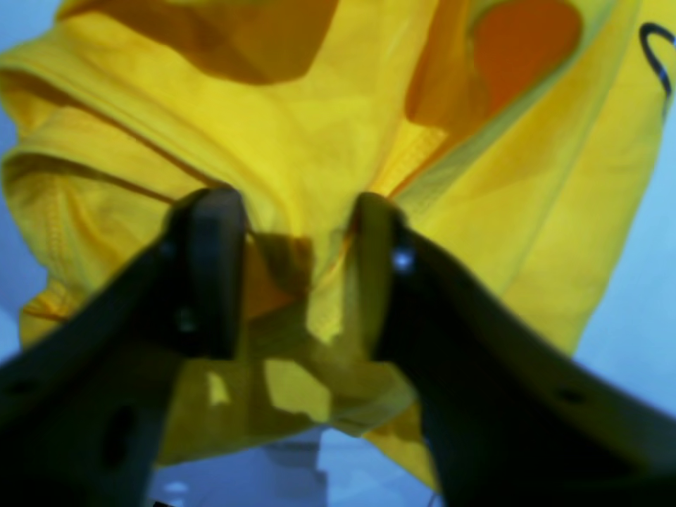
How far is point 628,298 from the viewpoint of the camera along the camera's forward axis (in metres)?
0.200

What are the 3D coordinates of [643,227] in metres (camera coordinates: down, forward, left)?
(-0.012, 0.193, -0.139)

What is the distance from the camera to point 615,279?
0.196m

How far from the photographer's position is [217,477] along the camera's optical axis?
0.656 feet

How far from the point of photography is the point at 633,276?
197mm

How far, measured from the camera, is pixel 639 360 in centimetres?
20.7

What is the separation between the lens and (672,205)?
7.56 inches

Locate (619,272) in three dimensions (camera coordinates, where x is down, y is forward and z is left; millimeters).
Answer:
(9, 196, -131)

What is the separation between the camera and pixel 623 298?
19.9cm

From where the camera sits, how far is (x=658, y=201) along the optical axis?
7.51 inches

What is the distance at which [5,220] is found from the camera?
0.535 ft
